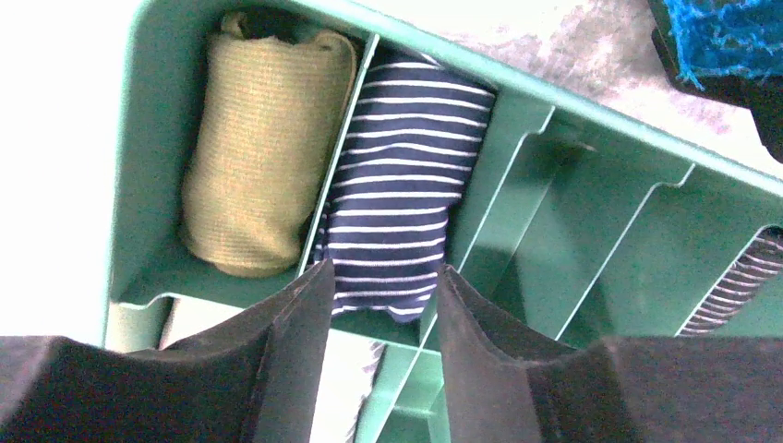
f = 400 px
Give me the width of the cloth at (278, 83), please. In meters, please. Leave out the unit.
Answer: 0.046
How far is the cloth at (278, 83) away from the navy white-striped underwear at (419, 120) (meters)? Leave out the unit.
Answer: 0.052
